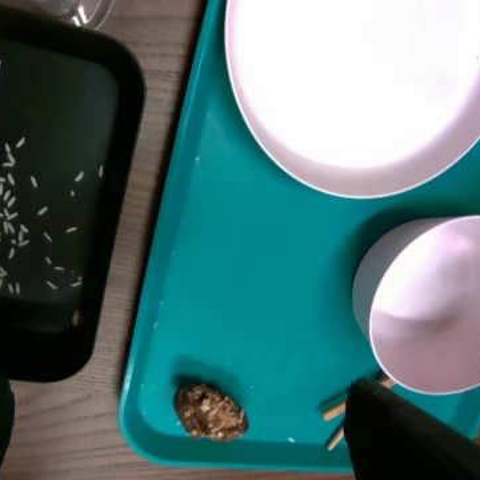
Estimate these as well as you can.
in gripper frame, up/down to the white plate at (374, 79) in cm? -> Shift 4.5 cm up to line up.
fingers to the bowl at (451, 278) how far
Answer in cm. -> The fingertips are 28.9 cm from the bowl at (451, 278).
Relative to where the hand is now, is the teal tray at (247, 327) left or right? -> That's right.
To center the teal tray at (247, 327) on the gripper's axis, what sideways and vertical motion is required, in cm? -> The in-plane displacement from the gripper axis to the teal tray at (247, 327) amounts to 4.6 cm right and 11.4 cm down.
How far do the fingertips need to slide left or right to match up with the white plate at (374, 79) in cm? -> Should be 11.8 cm right.
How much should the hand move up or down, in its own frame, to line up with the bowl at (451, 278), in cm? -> The up/down offset of the bowl at (451, 278) from the tool axis, in the end effector's frame, is 8.8 cm down.
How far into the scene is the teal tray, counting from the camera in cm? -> Approximately 30.2 cm.
